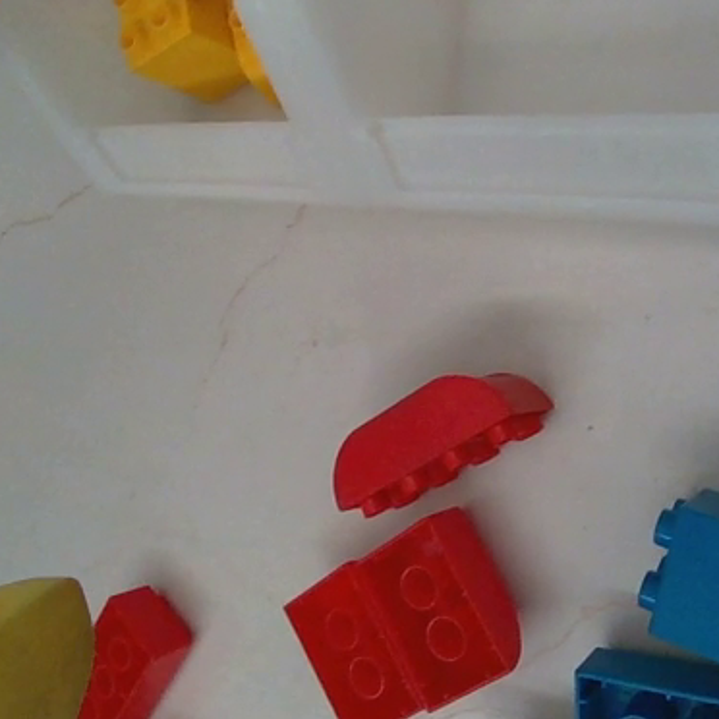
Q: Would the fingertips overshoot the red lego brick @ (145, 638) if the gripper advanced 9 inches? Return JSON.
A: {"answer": true}
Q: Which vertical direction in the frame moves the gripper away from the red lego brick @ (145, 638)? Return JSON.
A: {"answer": "up"}
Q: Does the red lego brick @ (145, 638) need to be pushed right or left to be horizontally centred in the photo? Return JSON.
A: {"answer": "right"}
